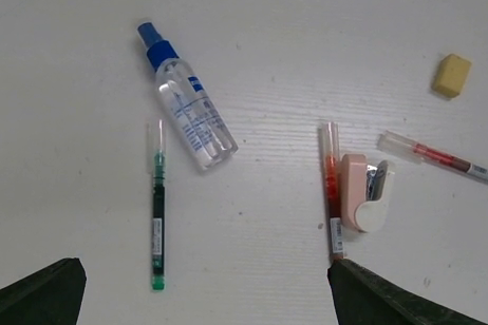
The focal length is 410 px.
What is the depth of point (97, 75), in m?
0.34
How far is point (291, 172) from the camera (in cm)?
35.5
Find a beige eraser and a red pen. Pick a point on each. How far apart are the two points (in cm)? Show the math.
Beige eraser: at (452, 75), depth ~ 36.5 cm
Red pen: at (330, 179), depth ~ 35.2 cm
Difference across the image ~ 14.8 cm
Depth difference = 36.5 - 35.2 = 1.3 cm
Distance = sqrt(difference across the image**2 + depth difference**2) = sqrt(14.8**2 + 1.3**2) = 14.9 cm
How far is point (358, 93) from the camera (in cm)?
36.6
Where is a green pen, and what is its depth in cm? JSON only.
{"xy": [157, 211], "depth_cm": 33.5}
